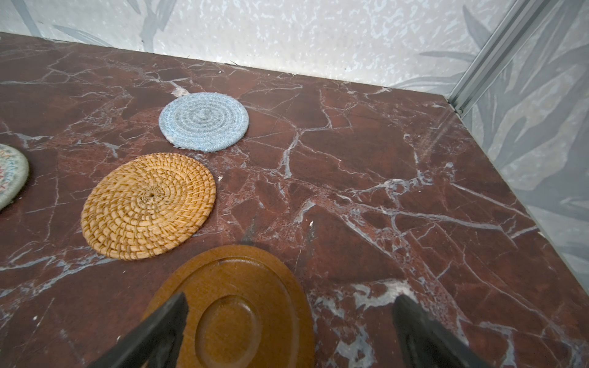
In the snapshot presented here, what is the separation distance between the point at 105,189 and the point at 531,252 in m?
0.41

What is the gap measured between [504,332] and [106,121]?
0.43m

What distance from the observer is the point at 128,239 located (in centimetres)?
16.3

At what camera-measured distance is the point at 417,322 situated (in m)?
0.08

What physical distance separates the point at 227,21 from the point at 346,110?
25.2 cm

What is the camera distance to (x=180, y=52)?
39.4cm

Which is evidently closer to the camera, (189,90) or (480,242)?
(480,242)

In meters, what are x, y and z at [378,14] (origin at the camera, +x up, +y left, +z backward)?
(0.263, -0.151, -0.340)

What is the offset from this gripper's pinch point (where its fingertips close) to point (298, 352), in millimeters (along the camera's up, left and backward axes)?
(-48, -8, -36)

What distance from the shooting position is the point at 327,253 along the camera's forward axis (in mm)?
178

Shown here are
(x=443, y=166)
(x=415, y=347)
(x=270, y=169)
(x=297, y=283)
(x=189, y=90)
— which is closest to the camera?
(x=415, y=347)

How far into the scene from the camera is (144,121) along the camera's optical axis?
25.4 cm

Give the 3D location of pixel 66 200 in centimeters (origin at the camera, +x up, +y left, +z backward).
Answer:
(-1.2, 19.4, -18.3)

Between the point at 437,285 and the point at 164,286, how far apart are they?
0.694 feet

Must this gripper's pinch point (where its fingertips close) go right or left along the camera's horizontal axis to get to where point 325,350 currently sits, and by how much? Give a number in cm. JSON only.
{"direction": "right", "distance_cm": 2.7}

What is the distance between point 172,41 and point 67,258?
1.243 feet

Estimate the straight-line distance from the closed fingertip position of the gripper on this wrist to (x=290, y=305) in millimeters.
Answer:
58

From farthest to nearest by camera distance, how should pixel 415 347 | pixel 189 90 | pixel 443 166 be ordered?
pixel 189 90
pixel 443 166
pixel 415 347

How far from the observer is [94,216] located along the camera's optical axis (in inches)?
6.73

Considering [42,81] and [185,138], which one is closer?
[185,138]

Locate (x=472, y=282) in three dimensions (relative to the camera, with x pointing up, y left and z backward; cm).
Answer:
(-7.8, -16.0, -17.8)

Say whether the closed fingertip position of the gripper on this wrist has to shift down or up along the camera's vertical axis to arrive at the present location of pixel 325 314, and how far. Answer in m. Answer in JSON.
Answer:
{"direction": "down", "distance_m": 0.038}

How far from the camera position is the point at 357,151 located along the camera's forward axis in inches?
10.31

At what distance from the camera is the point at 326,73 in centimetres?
40.9

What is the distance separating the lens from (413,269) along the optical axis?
0.18 meters

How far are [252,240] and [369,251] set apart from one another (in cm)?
10.3

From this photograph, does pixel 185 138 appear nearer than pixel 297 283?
No
